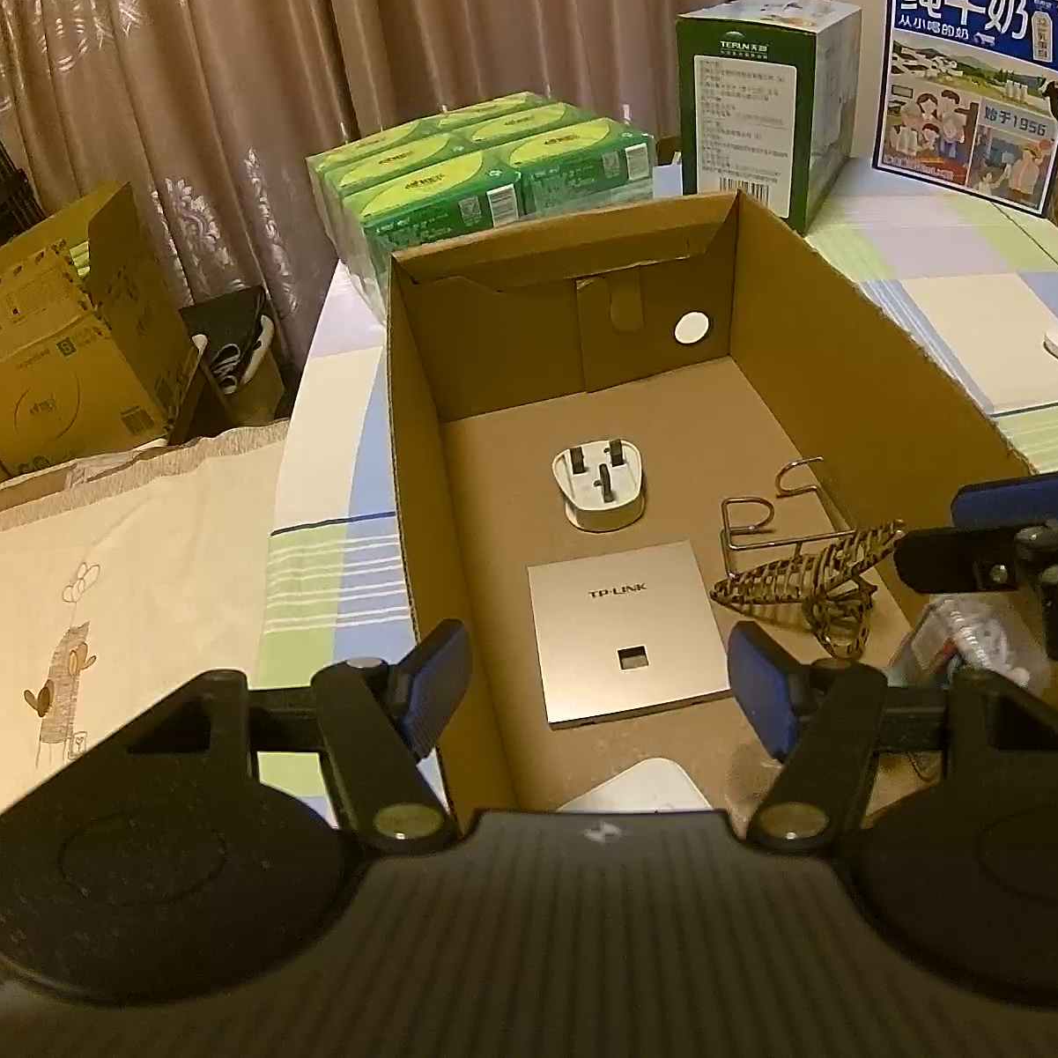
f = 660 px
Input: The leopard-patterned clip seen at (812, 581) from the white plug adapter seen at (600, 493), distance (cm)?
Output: approximately 11.9 centimeters
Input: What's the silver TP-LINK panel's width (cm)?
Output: approximately 8.5 centimeters
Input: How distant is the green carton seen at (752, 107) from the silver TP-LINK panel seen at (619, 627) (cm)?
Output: approximately 45.3 centimeters
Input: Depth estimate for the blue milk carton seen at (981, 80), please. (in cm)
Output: approximately 54.0 centimeters
